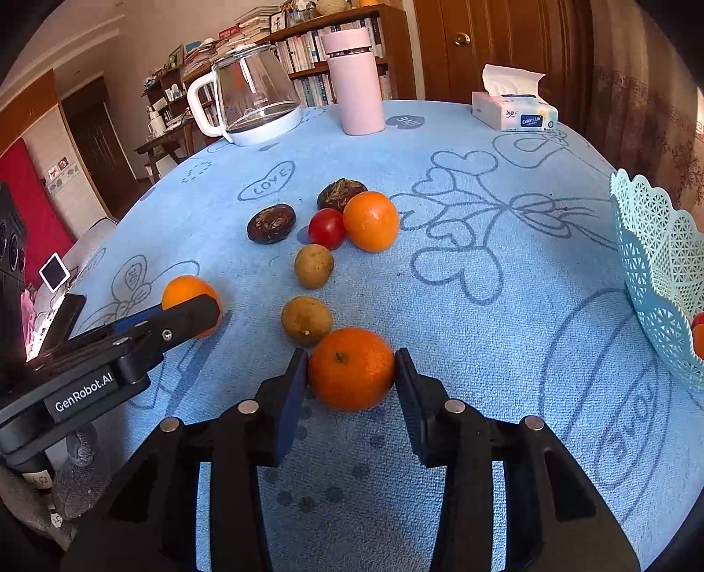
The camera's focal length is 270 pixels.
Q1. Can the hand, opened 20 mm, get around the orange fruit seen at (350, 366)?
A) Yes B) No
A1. B)

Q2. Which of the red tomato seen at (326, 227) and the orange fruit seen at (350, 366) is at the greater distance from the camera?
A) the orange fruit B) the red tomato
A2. B)

